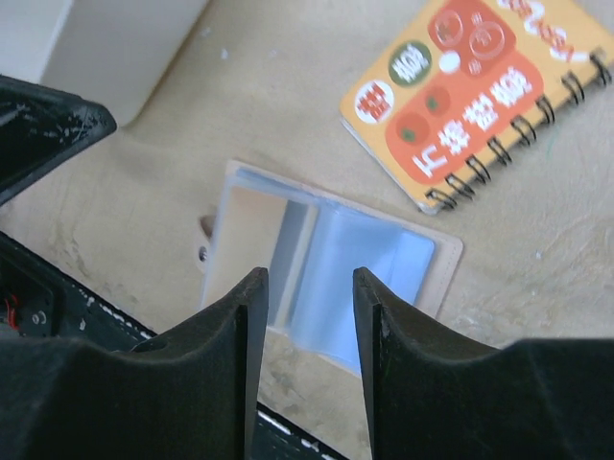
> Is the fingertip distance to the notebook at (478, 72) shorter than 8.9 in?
yes
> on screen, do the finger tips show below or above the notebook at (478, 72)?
below
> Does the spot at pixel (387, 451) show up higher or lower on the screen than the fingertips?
lower
